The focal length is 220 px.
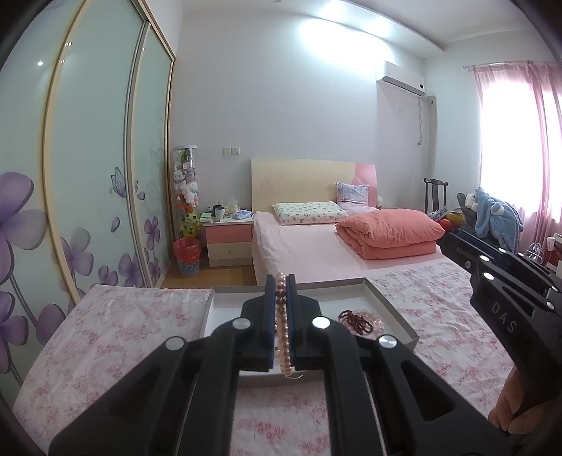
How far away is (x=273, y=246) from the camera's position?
147.4cm

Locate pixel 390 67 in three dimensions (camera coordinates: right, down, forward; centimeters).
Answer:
(143.1, -209.8, 192.3)

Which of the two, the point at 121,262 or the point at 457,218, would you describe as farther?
the point at 457,218

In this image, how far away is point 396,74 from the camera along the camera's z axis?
1.964 meters

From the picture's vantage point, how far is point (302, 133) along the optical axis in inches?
85.95

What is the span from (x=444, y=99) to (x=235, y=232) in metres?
3.385

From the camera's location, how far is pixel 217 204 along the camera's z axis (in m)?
2.192

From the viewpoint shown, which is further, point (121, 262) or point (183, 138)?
point (183, 138)

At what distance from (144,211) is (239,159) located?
3.664ft

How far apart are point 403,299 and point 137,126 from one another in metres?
1.797

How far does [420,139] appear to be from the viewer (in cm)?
248.2

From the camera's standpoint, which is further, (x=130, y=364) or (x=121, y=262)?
(x=121, y=262)

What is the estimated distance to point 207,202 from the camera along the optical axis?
7.207 ft

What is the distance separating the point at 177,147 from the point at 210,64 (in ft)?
3.335

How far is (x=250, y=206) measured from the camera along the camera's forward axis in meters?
2.304

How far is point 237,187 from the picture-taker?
222.2cm

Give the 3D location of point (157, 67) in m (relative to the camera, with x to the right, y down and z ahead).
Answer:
(-1.101, -1.453, 1.282)

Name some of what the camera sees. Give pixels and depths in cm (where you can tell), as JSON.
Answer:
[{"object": "pink pearl bracelet", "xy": [281, 326]}, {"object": "pink floral cloth", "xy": [116, 326], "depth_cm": 28.6}, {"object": "dark red bead bracelet", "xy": [355, 319]}, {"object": "nightstand", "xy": [228, 242], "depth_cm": 198.4}, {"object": "folded salmon quilt", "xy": [390, 232], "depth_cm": 122.9}, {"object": "shallow grey jewelry box", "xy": [390, 309], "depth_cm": 34.2}]
